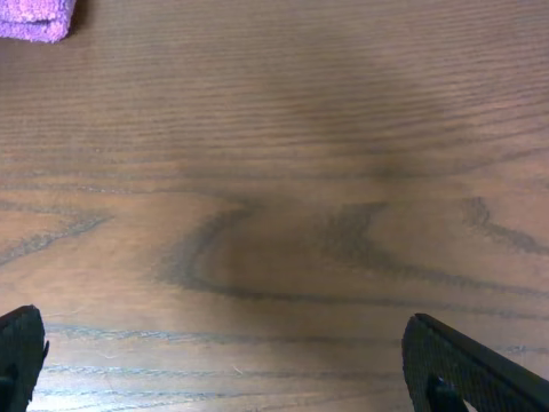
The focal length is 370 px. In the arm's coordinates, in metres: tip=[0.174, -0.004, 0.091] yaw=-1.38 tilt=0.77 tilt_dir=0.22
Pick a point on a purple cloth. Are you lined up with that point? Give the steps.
Purple cloth: pixel (34, 21)
Spot straight below the gripper: (227, 339)
Error right in the picture ≈ -0.120 m
Error up in the picture ≈ 0.186 m
Picture right, in the arm's axes = (cos(yaw), sin(yaw)) = (cos(-1.38), sin(-1.38)) = (0.190, -0.982)
Picture up, in the arm's axes = (-sin(yaw), cos(yaw)) = (0.982, 0.190)
Move = error right × picture right + error up × picture up = -0.120 × (0.190, -0.982) + 0.186 × (0.982, 0.190) = (0.160, 0.153) m
New position = tip + move = (0.174, -0.004) + (0.160, 0.153) = (0.334, 0.149) m
Length of the move = √(0.160² + 0.153²) = 0.221 m
Lined up (within 0.02 m)? 0.221 ≥ 0.02, so no
